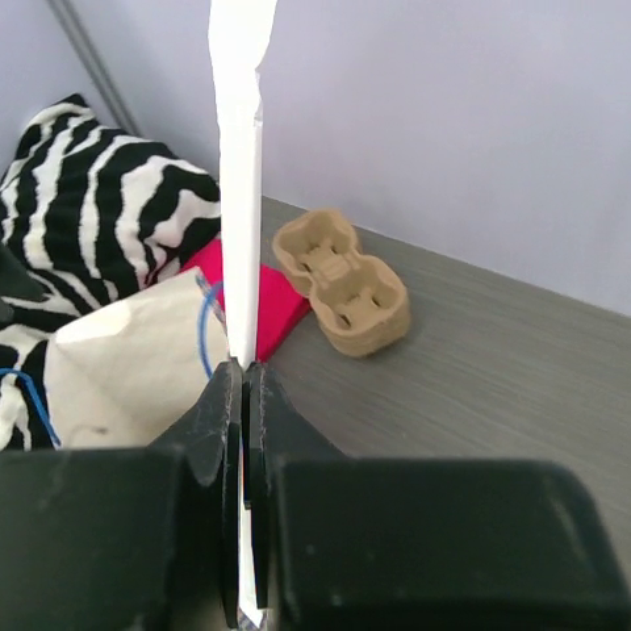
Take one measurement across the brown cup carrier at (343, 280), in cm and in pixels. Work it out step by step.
Real span ≈ 10.0 cm
Endpoints: (310, 303), (377, 258)
Span in the image = √((377 - 310)² + (303 - 258)²) = 81 px
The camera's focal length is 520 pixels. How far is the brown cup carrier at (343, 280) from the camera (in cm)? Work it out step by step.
Depth = focal length × real span / span in the image = 520 × 10.0 / 81 = 64.2 cm
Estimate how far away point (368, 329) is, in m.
0.599
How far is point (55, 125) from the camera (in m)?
0.882
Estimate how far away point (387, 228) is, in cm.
77.7
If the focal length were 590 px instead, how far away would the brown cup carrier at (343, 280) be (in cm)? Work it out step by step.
Depth = focal length × real span / span in the image = 590 × 10.0 / 81 = 72.8 cm
